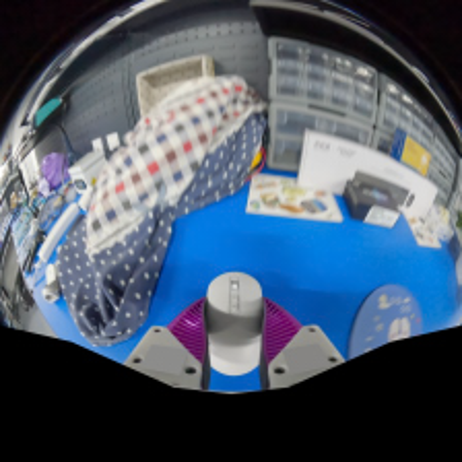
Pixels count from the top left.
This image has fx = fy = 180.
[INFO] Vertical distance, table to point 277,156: 5.0 cm
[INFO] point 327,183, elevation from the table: 2.7 cm
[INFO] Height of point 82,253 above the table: 2.6 cm
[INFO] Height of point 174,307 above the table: 0.0 cm
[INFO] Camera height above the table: 23.8 cm
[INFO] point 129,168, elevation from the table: 12.6 cm
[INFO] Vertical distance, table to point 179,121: 17.6 cm
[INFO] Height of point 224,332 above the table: 9.8 cm
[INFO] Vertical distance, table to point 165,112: 18.6 cm
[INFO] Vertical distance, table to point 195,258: 0.0 cm
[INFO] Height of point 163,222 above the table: 2.3 cm
